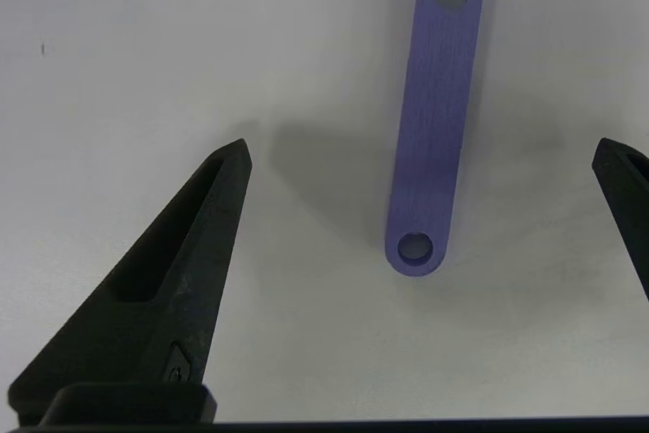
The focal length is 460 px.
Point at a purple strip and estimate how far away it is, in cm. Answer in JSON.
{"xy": [435, 121], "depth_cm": 12.8}
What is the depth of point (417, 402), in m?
0.145
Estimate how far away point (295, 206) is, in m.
0.140
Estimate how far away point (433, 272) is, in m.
0.141
